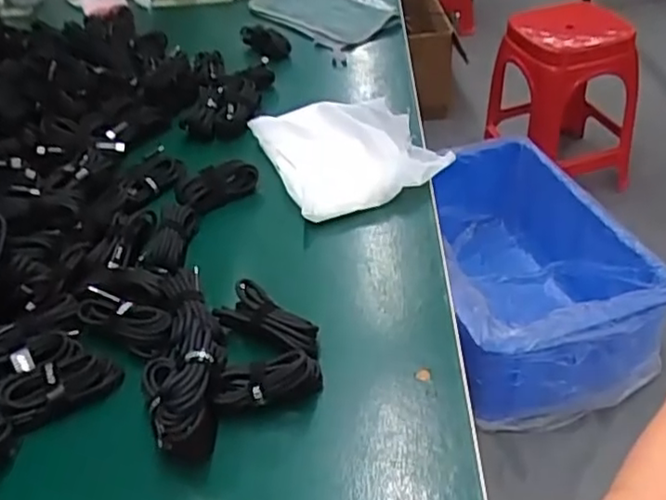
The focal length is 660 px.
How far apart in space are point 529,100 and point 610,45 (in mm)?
363

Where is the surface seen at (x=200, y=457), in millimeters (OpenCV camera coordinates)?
(-88, 138, 443)

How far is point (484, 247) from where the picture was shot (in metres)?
1.686

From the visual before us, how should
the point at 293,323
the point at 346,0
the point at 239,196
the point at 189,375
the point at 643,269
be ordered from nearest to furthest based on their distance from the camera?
the point at 189,375
the point at 293,323
the point at 239,196
the point at 346,0
the point at 643,269

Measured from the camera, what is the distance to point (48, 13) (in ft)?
3.814

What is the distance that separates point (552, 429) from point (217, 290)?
2.976 ft

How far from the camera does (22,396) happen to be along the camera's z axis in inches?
18.31

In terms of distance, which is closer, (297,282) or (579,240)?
(297,282)

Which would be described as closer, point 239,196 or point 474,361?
point 239,196

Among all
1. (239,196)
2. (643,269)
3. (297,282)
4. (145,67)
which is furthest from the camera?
(643,269)

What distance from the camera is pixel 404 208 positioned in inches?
23.74

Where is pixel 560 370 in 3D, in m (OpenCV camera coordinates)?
(0.402, 0.212, 1.143)

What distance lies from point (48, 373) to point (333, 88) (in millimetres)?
538

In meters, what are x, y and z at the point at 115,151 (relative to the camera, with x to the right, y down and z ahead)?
(-0.221, -0.101, 0.680)

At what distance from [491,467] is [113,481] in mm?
977

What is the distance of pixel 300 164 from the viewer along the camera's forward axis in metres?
0.653

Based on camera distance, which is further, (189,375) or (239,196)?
(239,196)

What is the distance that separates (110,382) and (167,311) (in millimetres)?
66

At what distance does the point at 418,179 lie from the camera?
0.612 meters

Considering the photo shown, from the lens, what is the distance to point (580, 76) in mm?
1616

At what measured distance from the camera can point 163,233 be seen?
56.7cm

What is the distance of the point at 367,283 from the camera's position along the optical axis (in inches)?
21.22

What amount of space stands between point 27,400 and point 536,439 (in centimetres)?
103.7
